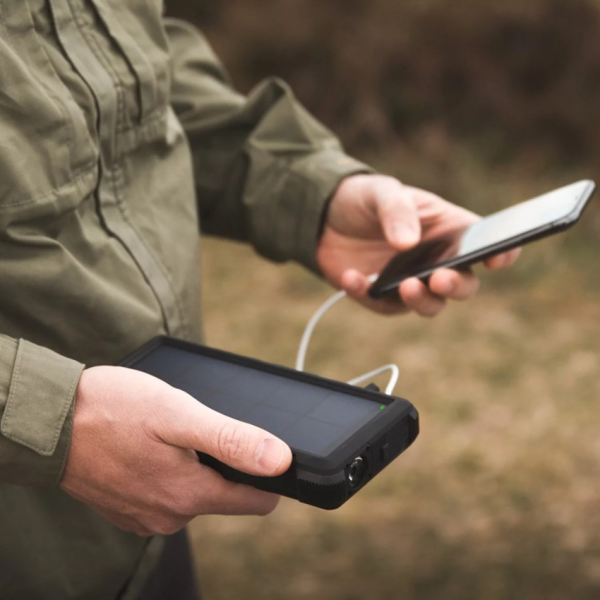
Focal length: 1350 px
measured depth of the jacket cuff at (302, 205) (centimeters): 87.2
